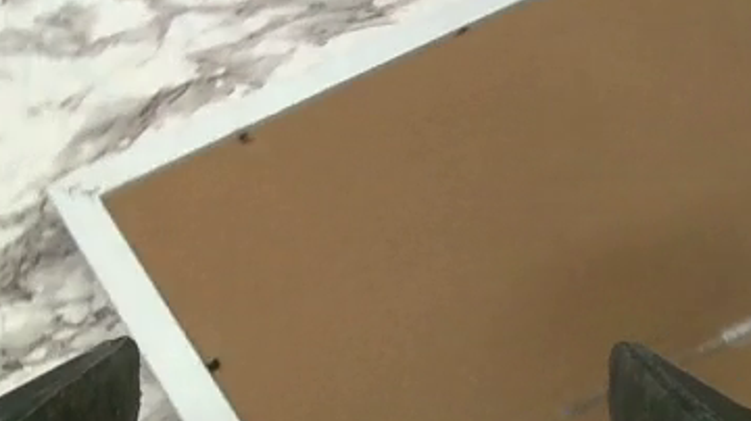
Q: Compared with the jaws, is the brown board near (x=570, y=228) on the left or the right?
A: Right.
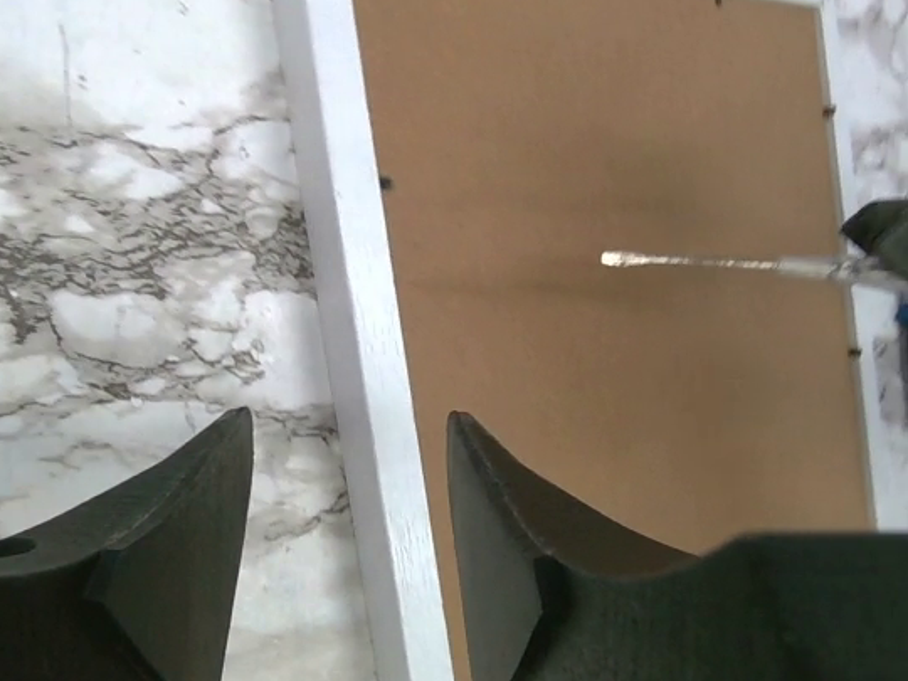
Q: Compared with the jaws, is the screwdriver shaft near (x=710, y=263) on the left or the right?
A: Right.
